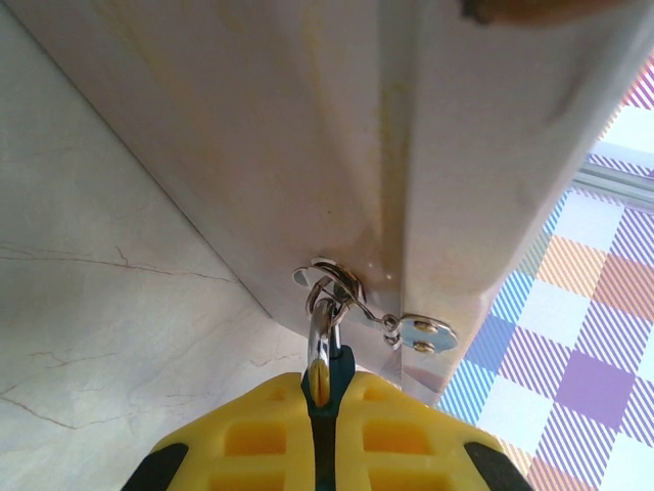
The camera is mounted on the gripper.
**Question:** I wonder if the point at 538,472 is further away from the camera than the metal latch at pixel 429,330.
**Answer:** yes

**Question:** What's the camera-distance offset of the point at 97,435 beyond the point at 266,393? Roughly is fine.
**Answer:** 4 centimetres

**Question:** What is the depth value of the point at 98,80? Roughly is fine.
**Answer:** 7 centimetres

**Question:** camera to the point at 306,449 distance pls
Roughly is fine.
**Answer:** 6 centimetres

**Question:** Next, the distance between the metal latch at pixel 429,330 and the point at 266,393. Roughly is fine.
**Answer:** 4 centimetres

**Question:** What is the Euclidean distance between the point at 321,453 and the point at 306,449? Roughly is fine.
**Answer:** 2 centimetres

